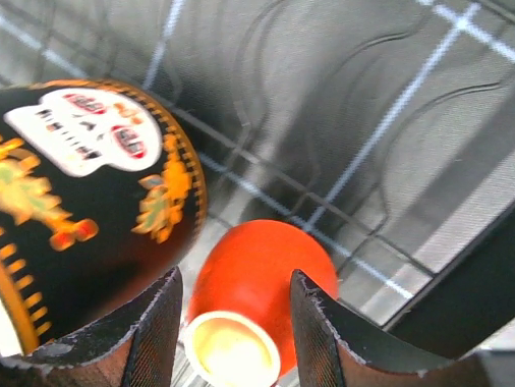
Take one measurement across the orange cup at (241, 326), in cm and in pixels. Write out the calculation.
Actual size: about 7.3 cm
Edges: (208, 381), (300, 231)
Size in the image = sqrt((300 - 208)^2 + (381 - 231)^2) = 176 px
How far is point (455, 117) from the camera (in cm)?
16.4
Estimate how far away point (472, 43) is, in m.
0.151
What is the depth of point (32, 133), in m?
0.115
